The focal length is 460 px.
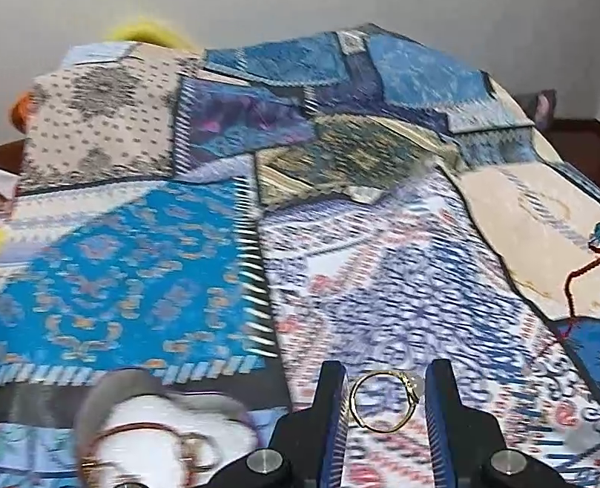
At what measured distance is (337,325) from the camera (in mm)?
280

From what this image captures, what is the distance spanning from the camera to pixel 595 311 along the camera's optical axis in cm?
26.1

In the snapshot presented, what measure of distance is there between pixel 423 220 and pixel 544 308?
10.4 cm

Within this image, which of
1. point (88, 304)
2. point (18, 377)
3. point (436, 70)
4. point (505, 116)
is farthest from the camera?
point (436, 70)

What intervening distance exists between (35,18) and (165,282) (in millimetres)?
1341

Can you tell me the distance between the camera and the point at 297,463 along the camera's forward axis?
8.1 cm

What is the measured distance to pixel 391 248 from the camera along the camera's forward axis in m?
0.308

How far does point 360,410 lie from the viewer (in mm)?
204

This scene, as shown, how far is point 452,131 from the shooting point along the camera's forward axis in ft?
2.022

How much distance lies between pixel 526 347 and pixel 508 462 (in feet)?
0.595

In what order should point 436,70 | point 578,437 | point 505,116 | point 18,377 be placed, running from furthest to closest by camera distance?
1. point 436,70
2. point 505,116
3. point 18,377
4. point 578,437

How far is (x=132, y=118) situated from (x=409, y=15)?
1.242 metres

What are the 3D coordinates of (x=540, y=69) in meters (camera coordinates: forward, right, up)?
(1.697, 1.019, 0.787)

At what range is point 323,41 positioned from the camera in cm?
82.3

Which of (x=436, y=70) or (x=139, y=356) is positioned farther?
(x=436, y=70)

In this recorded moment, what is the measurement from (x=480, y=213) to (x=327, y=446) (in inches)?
11.79

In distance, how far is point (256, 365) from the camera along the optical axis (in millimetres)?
276

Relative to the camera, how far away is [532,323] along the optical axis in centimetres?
24.2

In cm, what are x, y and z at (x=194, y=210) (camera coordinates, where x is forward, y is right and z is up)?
(42.3, -10.0, 3.1)

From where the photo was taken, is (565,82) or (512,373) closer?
(512,373)

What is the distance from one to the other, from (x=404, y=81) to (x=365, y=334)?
590mm

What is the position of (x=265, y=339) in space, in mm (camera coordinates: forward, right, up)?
(291, -24, -61)

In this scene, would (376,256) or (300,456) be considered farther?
(376,256)
